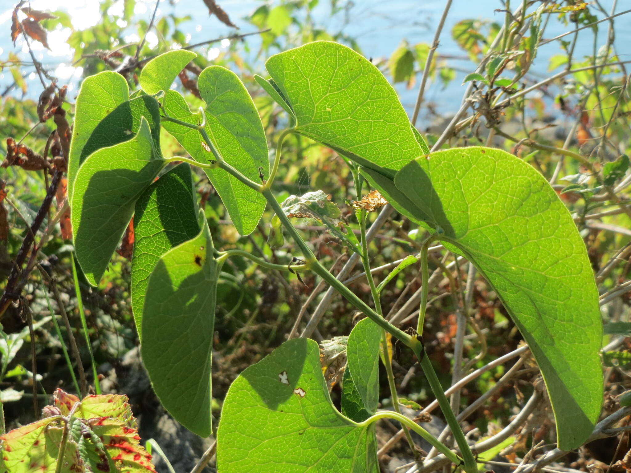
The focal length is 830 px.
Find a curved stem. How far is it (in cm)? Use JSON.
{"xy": [415, 429], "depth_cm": 22.0}
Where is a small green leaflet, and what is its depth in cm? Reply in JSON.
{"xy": [520, 265], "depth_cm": 19.8}
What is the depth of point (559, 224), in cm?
19.1
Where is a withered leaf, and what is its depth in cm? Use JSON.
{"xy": [370, 202], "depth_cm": 24.5}
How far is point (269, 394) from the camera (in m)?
0.212
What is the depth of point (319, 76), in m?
0.209
